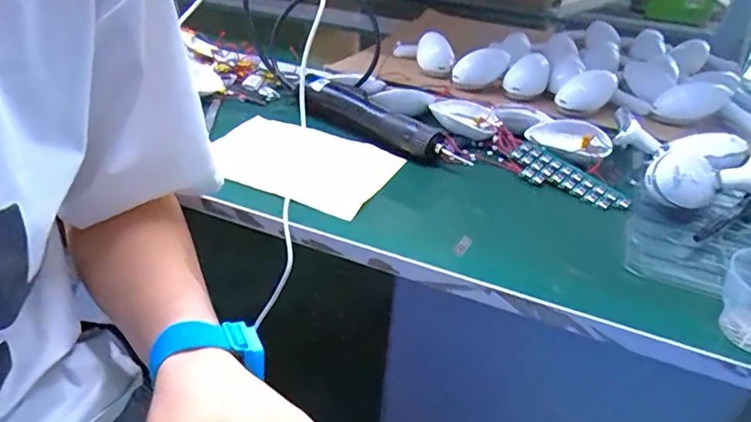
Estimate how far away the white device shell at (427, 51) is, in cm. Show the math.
Opposite edges: (397, 42), (449, 72)
Physical size ≈ 8.5 cm
Size in pixels = √((449 − 397)² + (72 − 42)²) = 60 px
Focal length ≈ 510 px
Distance from the camera = focal length × physical size ÷ size in pixels = 510 × 8.5 ÷ 60 = 72.2 cm
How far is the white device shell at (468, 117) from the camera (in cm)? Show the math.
Opposite edges: (428, 106), (496, 129)
Physical size ≈ 8.0 cm
Size in pixels = √((496 − 428)² + (129 − 106)²) = 72 px
Distance from the camera = focal length × physical size ÷ size in pixels = 510 × 8.0 ÷ 72 = 56.7 cm
